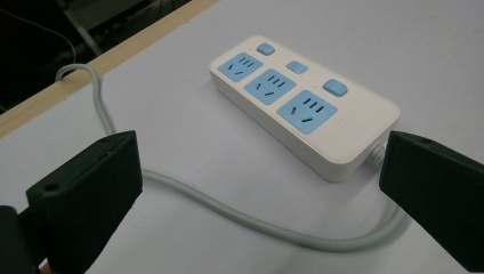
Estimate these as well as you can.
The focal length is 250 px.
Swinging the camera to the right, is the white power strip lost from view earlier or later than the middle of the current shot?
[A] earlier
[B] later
B
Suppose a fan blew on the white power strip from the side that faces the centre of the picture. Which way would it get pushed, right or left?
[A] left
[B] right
B
